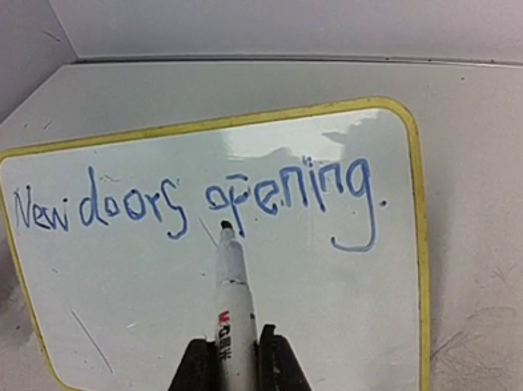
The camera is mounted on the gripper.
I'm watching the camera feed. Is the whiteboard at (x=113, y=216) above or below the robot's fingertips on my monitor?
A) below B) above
B

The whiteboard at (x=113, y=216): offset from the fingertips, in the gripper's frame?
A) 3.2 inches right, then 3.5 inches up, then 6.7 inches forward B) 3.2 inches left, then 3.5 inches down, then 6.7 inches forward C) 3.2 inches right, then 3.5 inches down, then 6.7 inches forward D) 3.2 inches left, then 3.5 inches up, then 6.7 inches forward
B

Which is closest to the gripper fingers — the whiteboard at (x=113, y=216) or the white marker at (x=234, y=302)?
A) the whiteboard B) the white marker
B

